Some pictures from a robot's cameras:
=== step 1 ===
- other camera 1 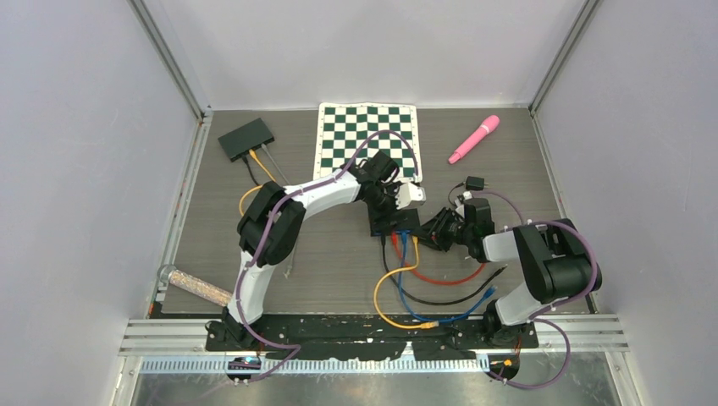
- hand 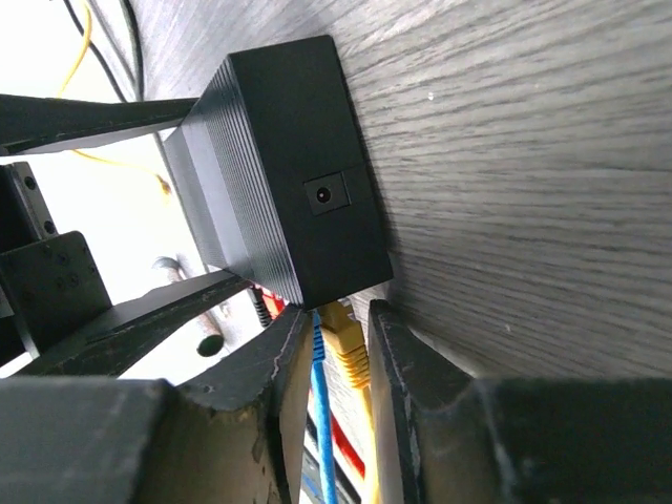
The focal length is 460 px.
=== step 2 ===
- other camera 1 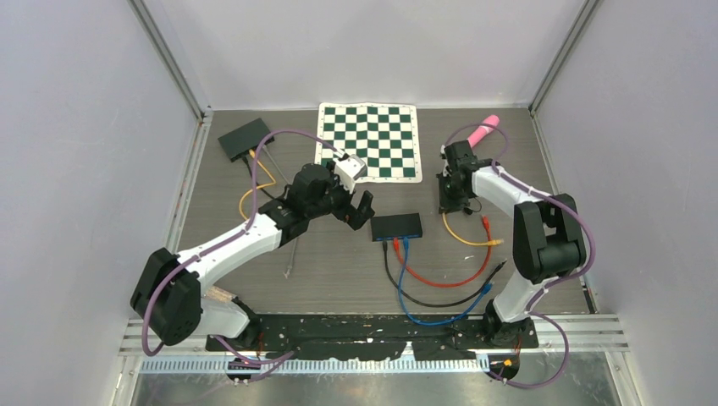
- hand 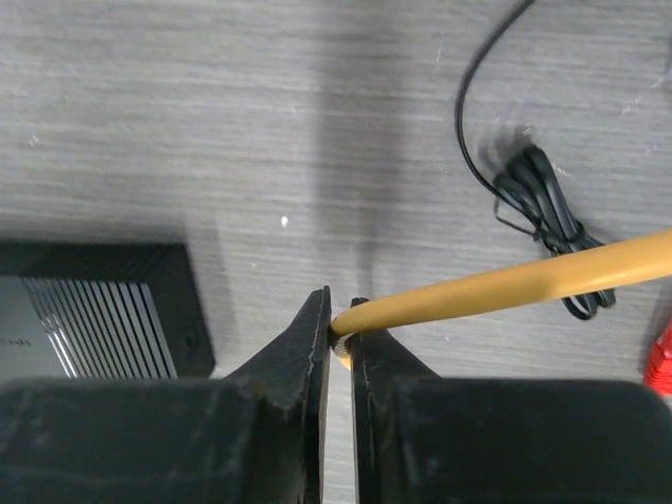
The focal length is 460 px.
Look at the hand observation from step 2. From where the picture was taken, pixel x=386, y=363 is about nine centimetres away.
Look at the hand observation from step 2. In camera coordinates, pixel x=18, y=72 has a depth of fifteen centimetres.
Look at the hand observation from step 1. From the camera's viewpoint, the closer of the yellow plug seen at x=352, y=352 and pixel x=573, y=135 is pixel x=573, y=135.
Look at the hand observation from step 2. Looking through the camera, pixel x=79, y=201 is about seventeen centimetres away.
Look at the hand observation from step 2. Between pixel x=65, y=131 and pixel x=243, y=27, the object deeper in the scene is pixel x=65, y=131.
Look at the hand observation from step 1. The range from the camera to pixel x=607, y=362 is eight centimetres.
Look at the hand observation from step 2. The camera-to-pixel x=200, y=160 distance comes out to sixteen centimetres.
